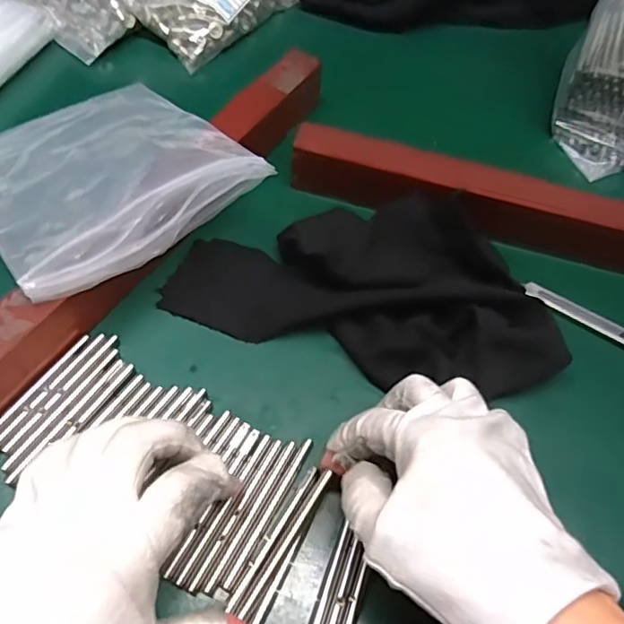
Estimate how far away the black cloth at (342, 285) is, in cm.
32.4
